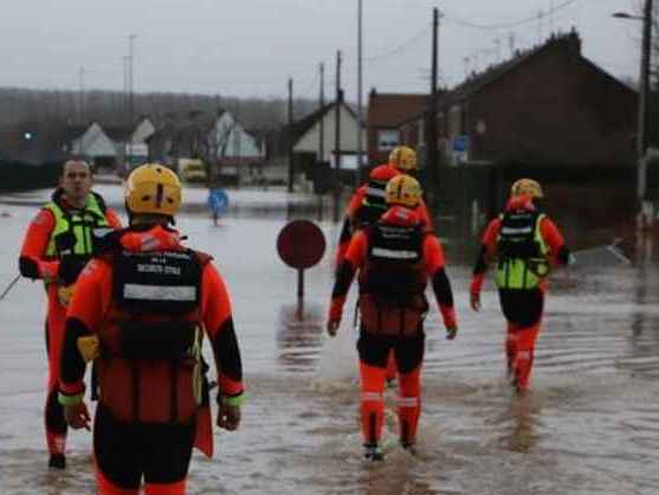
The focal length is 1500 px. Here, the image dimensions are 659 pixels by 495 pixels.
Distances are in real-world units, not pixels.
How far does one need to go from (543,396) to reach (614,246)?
72.9ft

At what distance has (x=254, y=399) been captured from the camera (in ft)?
40.2

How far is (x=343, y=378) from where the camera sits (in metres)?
13.5

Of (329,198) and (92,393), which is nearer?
(92,393)

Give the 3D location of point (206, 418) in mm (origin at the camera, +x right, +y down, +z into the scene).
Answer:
(-531, 738, 6462)

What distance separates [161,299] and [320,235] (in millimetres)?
14758

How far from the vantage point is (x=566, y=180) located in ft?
181

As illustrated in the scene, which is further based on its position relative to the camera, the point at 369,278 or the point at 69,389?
the point at 369,278

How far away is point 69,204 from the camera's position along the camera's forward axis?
9.09 m

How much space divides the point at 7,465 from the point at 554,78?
2487 inches

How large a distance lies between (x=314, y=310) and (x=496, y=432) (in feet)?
31.0

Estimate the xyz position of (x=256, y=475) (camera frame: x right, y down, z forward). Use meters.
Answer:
(-0.45, 1.40, 9.23)

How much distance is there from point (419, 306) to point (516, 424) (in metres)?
1.91

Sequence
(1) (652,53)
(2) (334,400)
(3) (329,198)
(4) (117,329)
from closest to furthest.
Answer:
(4) (117,329) → (2) (334,400) → (1) (652,53) → (3) (329,198)

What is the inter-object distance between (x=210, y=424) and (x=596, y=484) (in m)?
3.50

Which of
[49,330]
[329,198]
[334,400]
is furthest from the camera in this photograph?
[329,198]

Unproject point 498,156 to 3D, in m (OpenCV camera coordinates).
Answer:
(7.97, -4.27, 70.94)

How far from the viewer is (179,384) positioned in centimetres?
615

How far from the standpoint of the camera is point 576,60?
70.7 m

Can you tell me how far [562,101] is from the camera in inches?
2769

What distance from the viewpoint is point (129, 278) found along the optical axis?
6042 mm

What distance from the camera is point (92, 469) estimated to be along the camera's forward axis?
9157 mm

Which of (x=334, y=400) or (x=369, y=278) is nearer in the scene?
(x=369, y=278)
